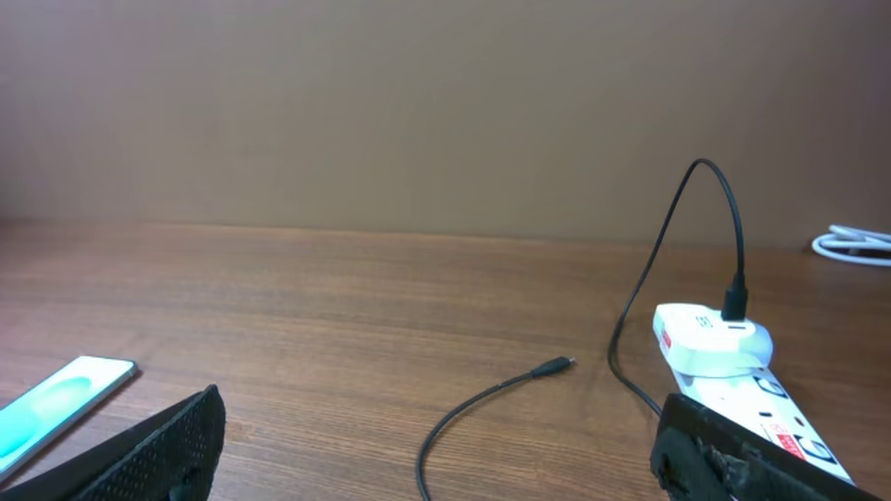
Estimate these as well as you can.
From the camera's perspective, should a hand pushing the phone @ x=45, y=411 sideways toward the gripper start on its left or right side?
left
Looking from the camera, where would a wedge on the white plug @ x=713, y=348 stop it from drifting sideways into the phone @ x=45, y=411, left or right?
left
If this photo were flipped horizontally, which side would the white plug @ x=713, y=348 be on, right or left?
left
